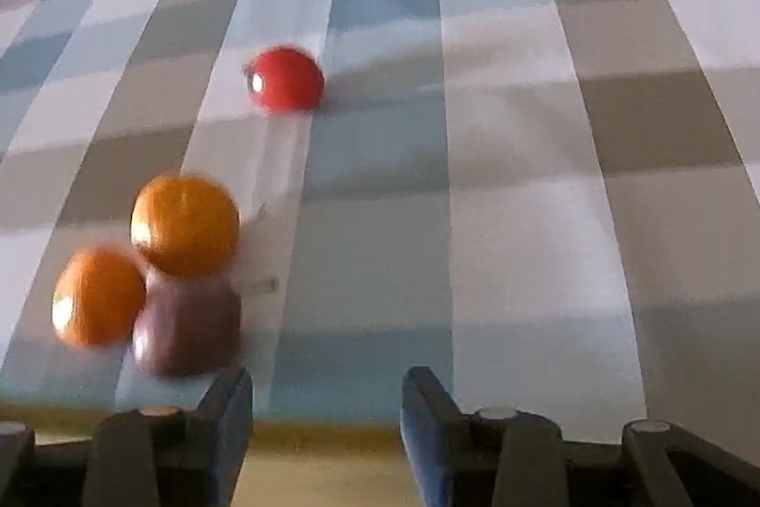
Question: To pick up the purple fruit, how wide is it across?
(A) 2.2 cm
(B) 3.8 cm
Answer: (B)

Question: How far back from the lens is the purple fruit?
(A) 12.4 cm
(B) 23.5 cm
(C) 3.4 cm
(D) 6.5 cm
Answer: (B)

